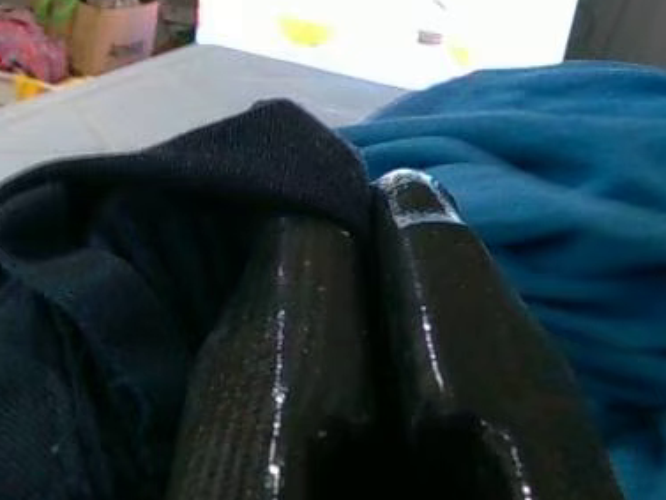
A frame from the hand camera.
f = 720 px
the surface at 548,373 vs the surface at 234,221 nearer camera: The surface at 548,373.
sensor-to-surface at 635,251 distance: 11.0 cm.
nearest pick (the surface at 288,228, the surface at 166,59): The surface at 288,228.
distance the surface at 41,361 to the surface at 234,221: 2.7 cm.
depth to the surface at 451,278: 7.0 cm.
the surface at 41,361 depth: 7.9 cm.
